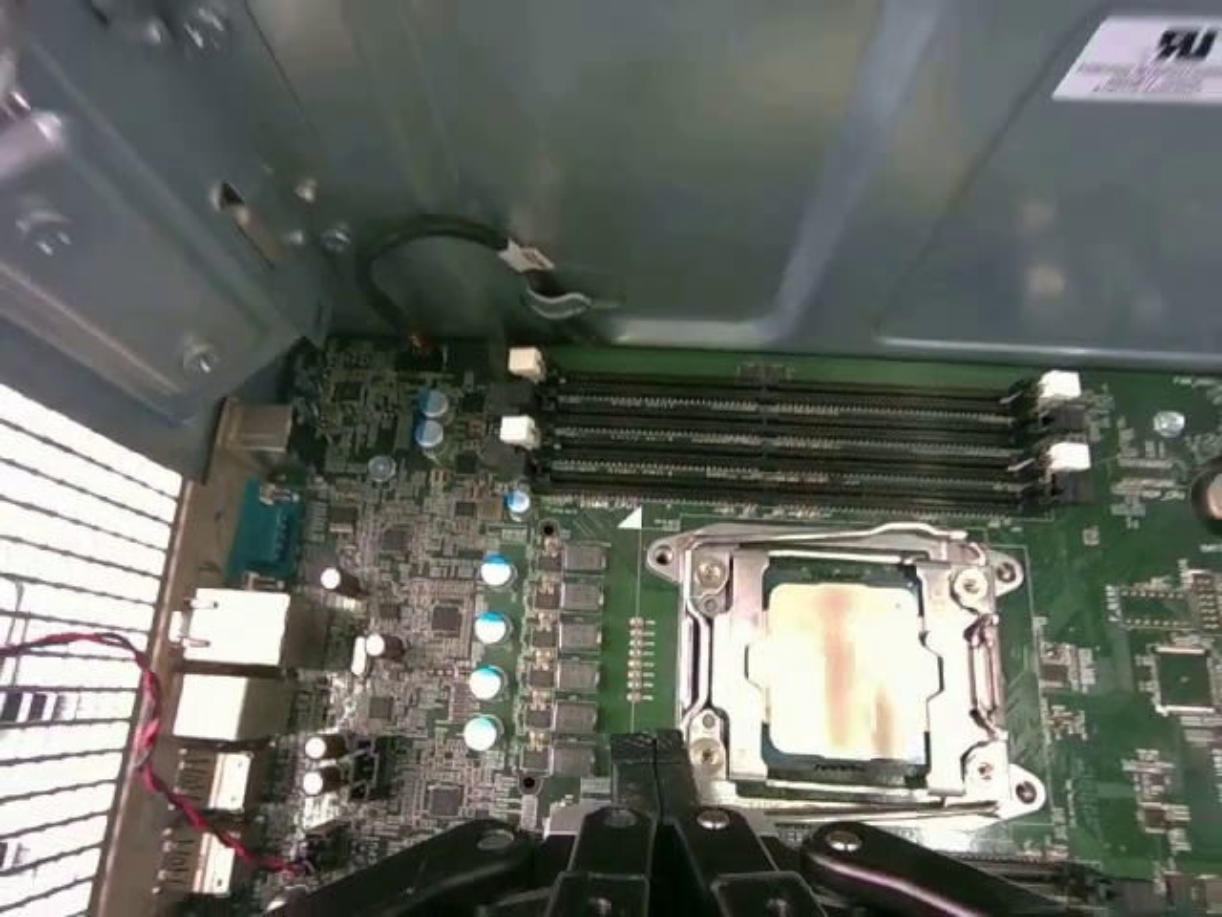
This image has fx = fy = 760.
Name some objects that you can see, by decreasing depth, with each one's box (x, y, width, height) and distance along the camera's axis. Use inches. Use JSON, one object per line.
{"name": "black memory slot", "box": [544, 373, 464, 42], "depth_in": 8.6}
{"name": "black memory slot", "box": [538, 409, 478, 40], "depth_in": 8.6}
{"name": "black memory slot", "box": [538, 439, 501, 44], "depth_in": 8.5}
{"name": "black memory slot", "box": [535, 472, 500, 42], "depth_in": 8.4}
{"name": "green motherboard", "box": [260, 340, 962, 573], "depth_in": 7.7}
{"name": "silver computer processor", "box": [647, 523, 397, 302], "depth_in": 7.6}
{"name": "black cable", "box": [355, 214, 235, 136], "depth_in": 7.6}

